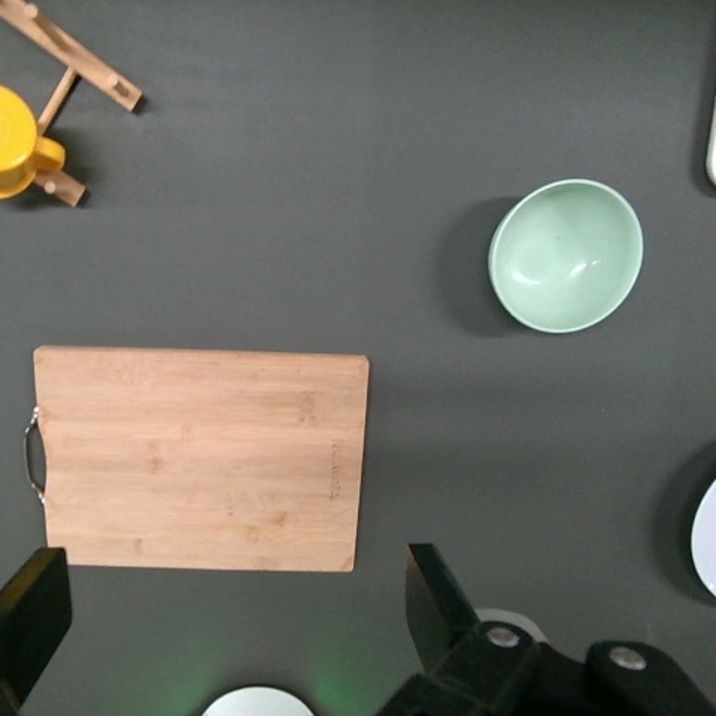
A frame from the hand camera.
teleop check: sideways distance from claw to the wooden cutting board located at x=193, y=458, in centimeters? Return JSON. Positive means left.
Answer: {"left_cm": 8}
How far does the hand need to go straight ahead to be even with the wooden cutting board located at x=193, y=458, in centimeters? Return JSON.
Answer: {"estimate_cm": 43}
